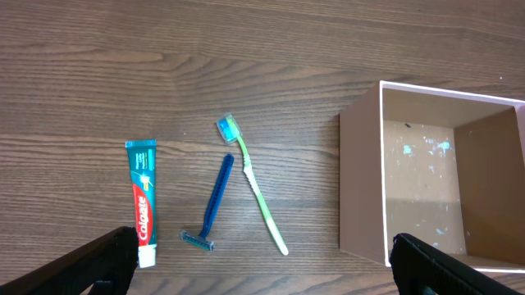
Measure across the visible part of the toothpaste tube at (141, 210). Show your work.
Physical size ≈ 14.3 cm
Opposite edges: (141, 141), (142, 267)
Apparent size = √((142 − 141)² + (267 − 141)²) = 126 px
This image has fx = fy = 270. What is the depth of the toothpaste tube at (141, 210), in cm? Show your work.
Distance = focal length × physical size ÷ apparent size = 270 × 14.3 ÷ 126 = 30.6 cm
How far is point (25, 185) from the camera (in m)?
0.30
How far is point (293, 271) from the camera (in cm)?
32.2
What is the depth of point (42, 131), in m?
0.32
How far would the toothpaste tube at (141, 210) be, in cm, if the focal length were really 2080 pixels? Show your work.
Distance = focal length × physical size ÷ apparent size = 2080 × 14.3 ÷ 126 = 236.1 cm
